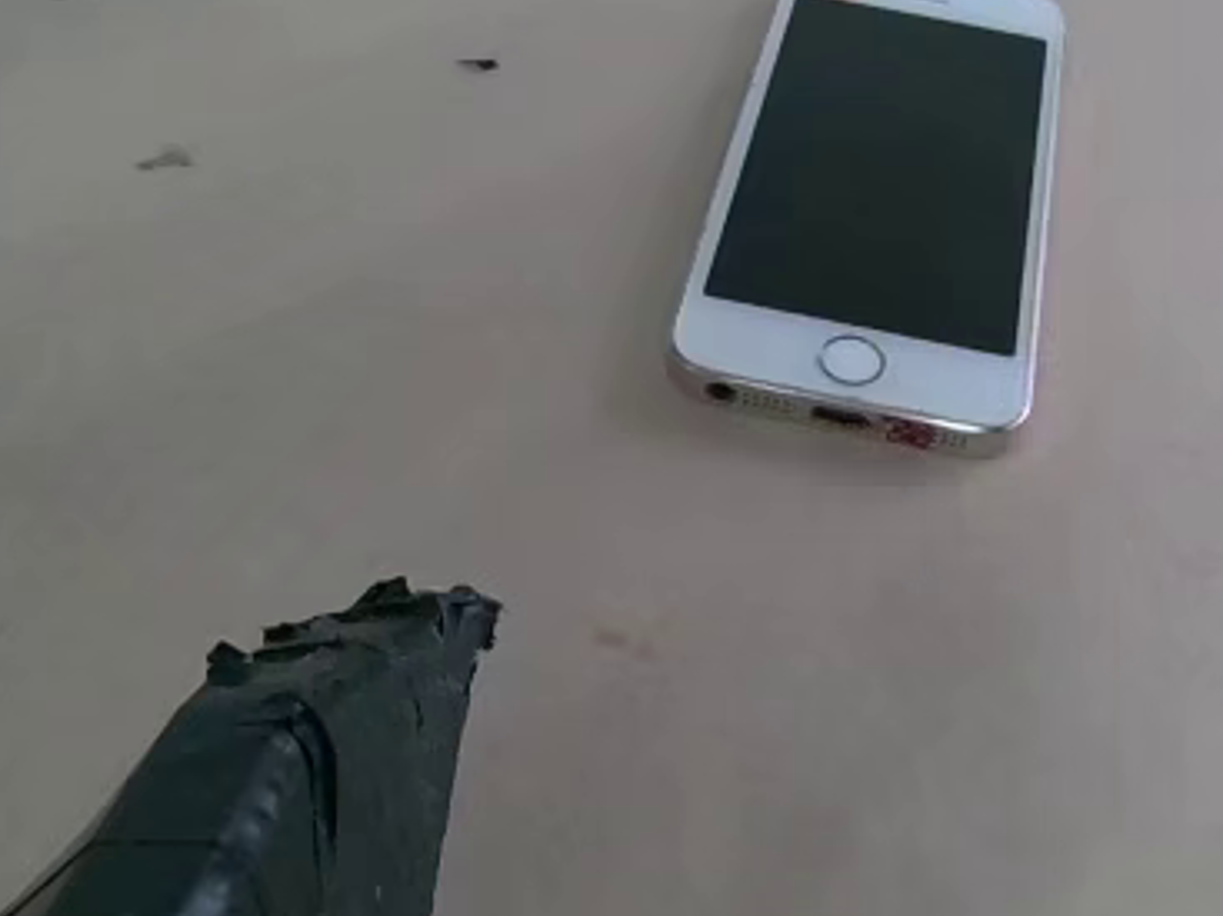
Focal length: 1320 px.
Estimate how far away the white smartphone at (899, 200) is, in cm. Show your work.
Actual size ≈ 5.4 cm
Opposite edges: (725, 161), (1044, 233)
Size in the image = √((1044 − 725)² + (233 − 161)²) = 327 px
Depth = focal length × actual size / size in the image = 1320 × 5.4 / 327 = 21.8 cm
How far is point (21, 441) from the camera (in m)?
0.178
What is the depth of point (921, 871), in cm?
15.3
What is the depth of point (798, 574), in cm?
17.7
